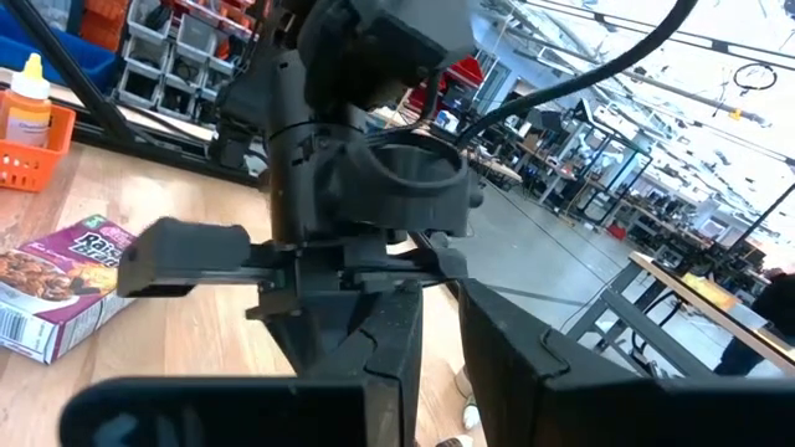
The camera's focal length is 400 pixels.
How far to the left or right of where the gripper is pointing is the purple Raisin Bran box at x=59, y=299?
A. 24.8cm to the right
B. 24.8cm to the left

B. 24.8cm to the left

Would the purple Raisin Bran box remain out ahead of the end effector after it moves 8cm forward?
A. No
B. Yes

B. Yes

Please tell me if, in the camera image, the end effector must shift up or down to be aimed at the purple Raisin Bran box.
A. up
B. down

B. down

